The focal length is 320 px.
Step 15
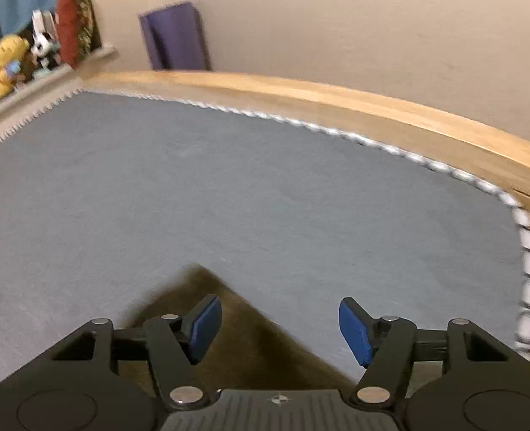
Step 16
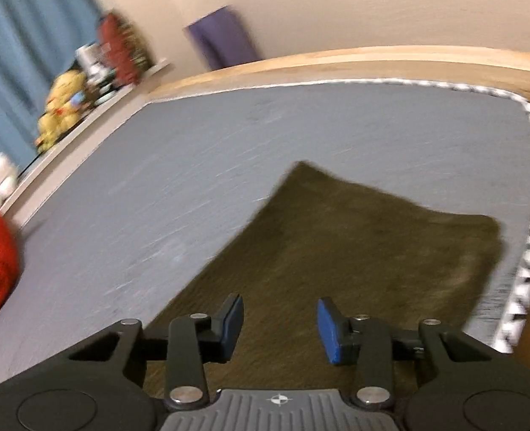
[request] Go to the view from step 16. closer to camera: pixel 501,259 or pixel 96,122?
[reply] Going with pixel 501,259.
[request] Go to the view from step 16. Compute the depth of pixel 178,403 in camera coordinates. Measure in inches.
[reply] Looks like 2.1 inches.
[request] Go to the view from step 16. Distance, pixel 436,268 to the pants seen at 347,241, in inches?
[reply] ~3.5 inches
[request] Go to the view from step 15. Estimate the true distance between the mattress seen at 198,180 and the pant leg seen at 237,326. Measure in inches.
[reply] It's about 8.0 inches.
